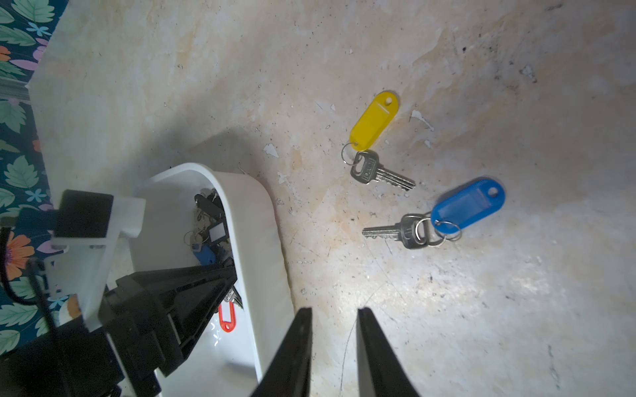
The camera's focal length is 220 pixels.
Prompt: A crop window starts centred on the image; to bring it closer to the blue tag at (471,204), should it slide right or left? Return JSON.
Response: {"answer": "right"}

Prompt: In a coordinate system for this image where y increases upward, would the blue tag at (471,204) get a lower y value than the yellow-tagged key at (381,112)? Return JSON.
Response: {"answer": "yes"}

